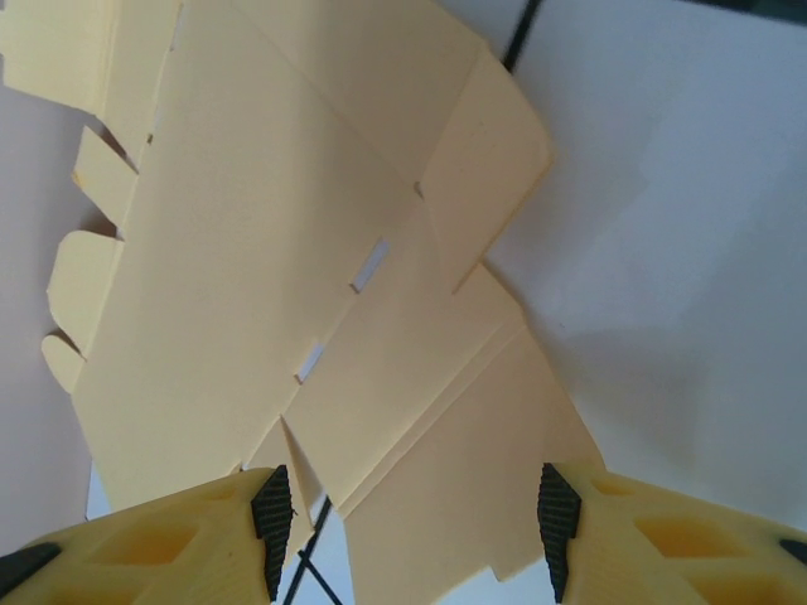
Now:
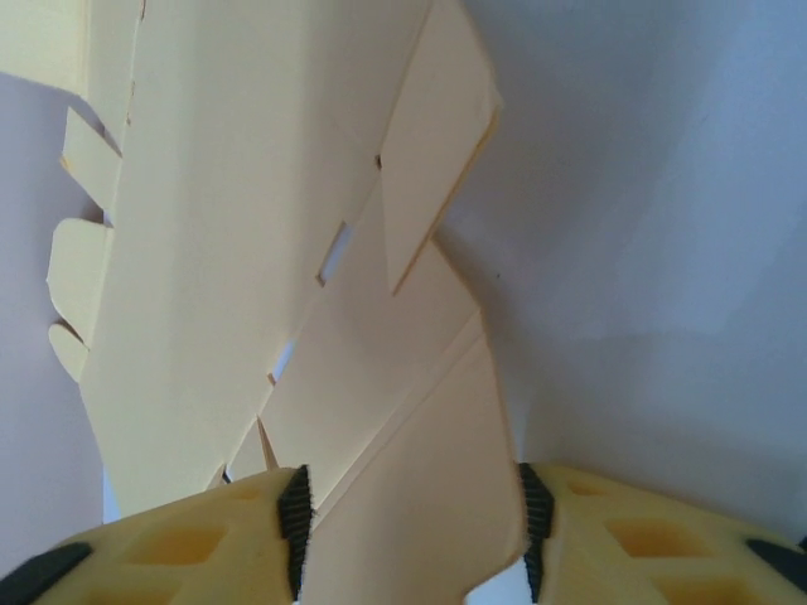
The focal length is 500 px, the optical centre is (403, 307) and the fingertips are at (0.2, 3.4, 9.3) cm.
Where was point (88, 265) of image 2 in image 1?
[95, 280]
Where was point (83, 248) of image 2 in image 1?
[90, 260]
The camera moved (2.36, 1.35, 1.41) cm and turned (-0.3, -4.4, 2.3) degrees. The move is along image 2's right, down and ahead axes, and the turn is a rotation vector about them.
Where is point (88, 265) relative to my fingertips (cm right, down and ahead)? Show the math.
Match in image 1: (95, 280)
Lens distortion: small
Corrected for the turn = (95, 280) rotated by (0.3, 4.4, -2.3) degrees = (145, 290)
Shift in x = 145 − 88 = 57 px
Pixels from centre = 145 − 403 = -258 px
Depth = (focal length × move right − pixels from centre × move ahead) ÷ shift = (500 × 2.36 − (-258) × 1.41) ÷ 57 = (1180 − (-363.78)) ÷ 57 = 1543.78 ÷ 57 = 27.1 cm
Right of the camera ≈ -17.3 cm
Down from the camera ≈ -2.3 cm
From the fingertips = (right, down, depth) − fingertips = (-17.3, -2.3, 27.1) − (0.2, 3.4, 9.3) = (-17.5, -5.7, 17.8) cm
Between the fingers? no
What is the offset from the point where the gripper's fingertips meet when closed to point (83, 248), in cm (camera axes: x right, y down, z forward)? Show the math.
Match in image 1: (90, 260)
Lens distortion: small
Corrected for the turn = (90, 260) rotated by (0.3, 4.4, -2.3) degrees = (139, 271)
Shift in x = 139 − 83 = 56 px
Pixels from centre = 139 − 403 = -264 px
Depth = (focal length × move right − pixels from centre × move ahead) ÷ shift = (500 × 2.36 − (-264) × 1.41) ÷ 56 = (1180 − (-372.24)) ÷ 56 = 1552.24 ÷ 56 = 27.7 cm
Right of the camera ≈ -17.9 cm
Down from the camera ≈ -3.3 cm
From the fingertips = (right, down, depth) − fingertips = (-17.9, -3.3, 27.7) − (0.2, 3.4, 9.3) = (-18.1, -6.7, 18.4) cm
Between the fingers? no
